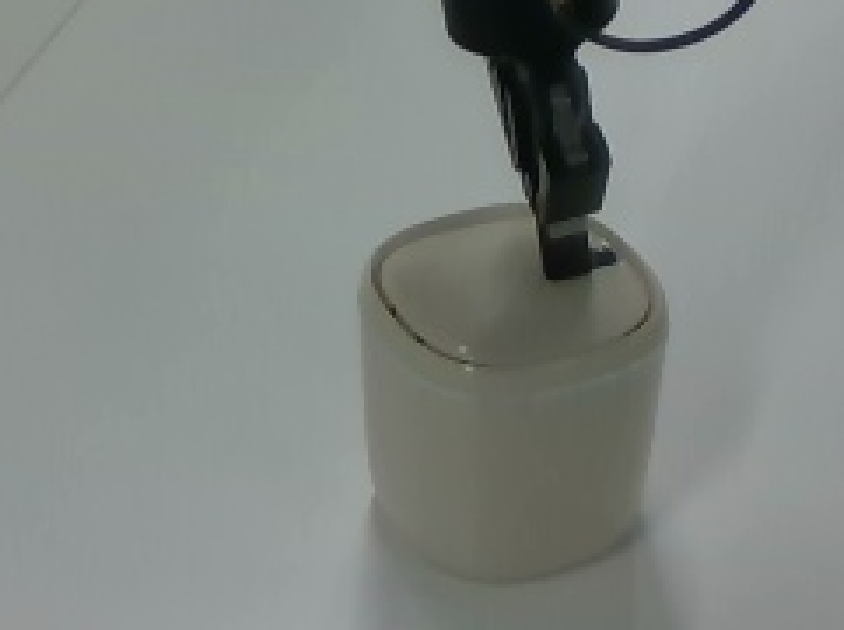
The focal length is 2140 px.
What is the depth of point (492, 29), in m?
0.89
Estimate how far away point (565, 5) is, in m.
0.88
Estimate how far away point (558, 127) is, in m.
0.90
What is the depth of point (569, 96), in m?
0.90
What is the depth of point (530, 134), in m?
0.93
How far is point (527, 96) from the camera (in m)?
0.91
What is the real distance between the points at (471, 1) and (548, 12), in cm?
3.2
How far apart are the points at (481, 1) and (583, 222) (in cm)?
13.3
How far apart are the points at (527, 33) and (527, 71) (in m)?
0.02
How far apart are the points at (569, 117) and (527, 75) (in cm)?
2.5
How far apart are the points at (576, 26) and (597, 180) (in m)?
0.07
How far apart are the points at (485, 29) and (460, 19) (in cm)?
1.4
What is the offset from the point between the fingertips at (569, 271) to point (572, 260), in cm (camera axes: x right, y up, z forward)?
-0.1, 0.5, -1.6
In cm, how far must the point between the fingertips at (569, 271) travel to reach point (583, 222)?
3.0
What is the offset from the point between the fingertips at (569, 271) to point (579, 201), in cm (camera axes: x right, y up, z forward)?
-0.5, 3.0, -5.2
